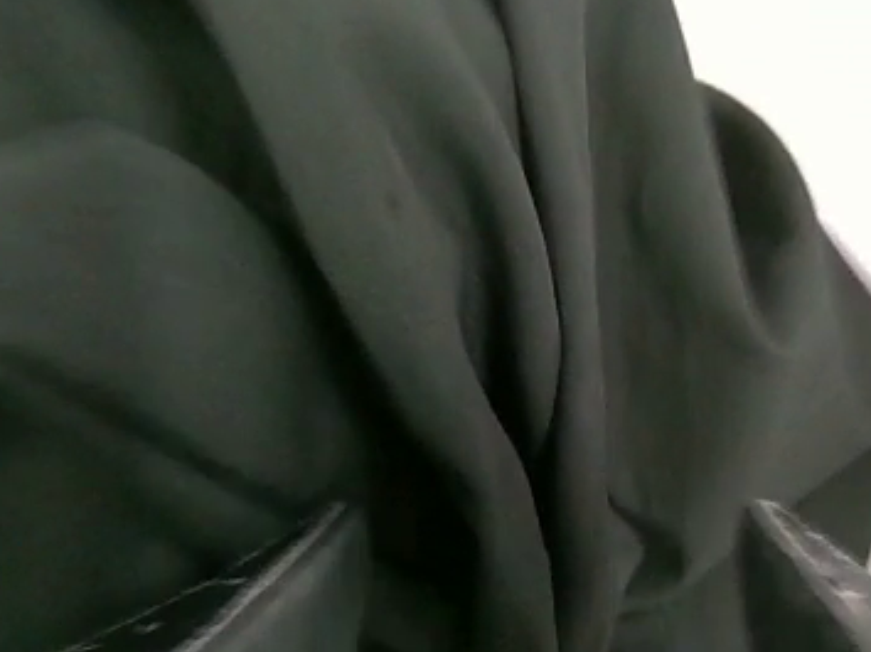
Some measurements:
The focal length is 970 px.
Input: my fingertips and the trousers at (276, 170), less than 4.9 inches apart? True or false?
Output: True
